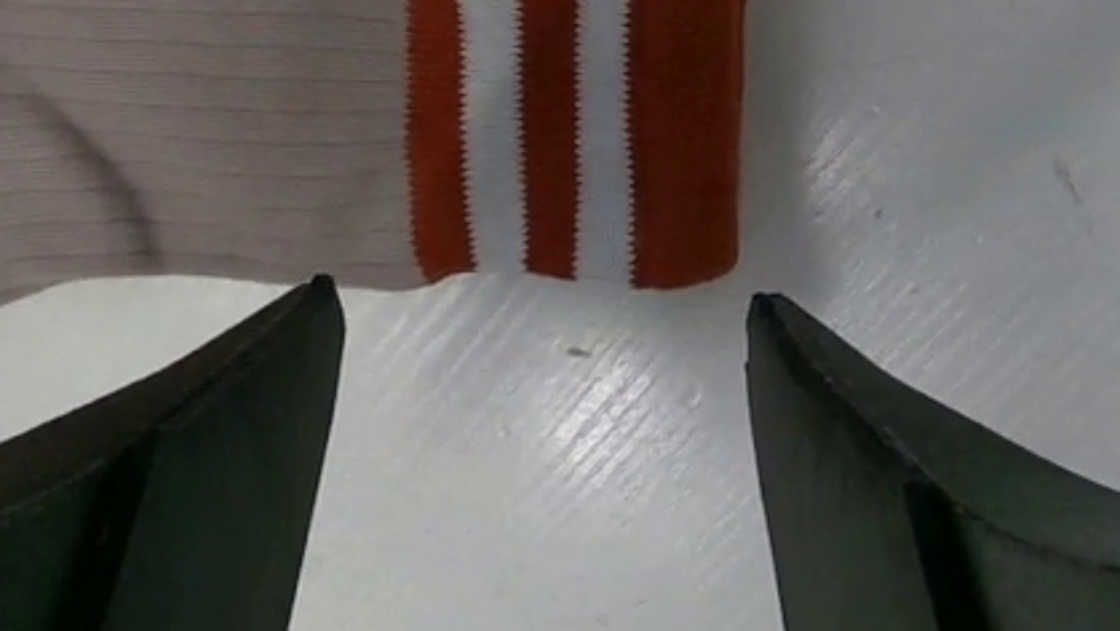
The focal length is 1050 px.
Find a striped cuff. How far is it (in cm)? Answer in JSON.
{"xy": [576, 4], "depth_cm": 17.0}
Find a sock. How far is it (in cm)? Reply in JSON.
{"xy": [41, 52], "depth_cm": 18.8}
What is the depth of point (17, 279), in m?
0.197
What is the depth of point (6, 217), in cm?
19.3
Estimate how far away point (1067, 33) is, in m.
0.178
